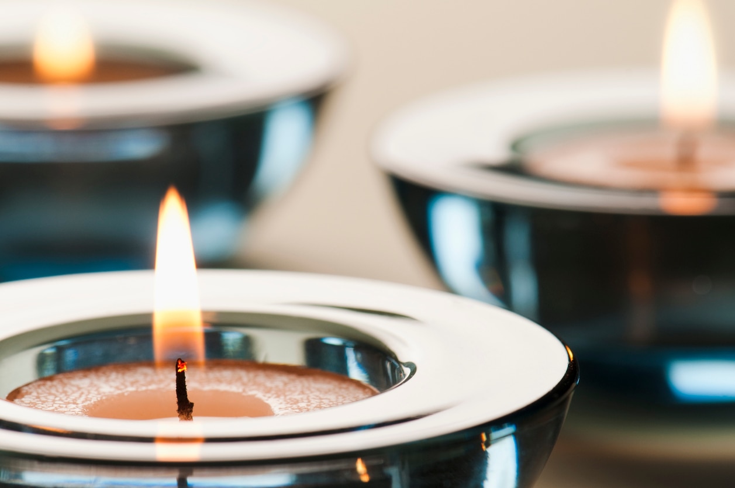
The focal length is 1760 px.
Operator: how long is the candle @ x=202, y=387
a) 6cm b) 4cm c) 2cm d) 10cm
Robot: b
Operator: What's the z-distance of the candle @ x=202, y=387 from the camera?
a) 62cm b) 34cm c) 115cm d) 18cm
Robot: d
